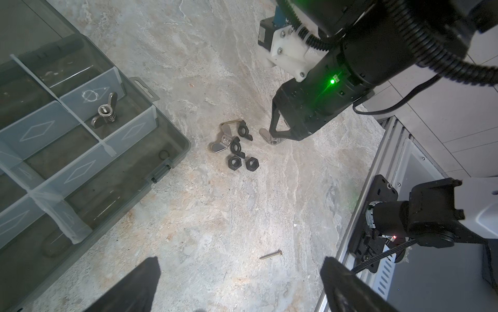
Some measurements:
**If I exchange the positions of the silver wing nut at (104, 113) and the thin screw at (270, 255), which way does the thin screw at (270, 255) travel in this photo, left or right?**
Left.

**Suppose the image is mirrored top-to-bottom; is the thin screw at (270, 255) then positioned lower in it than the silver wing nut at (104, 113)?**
No.

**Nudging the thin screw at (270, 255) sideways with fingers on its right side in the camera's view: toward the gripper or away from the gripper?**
Toward the gripper.

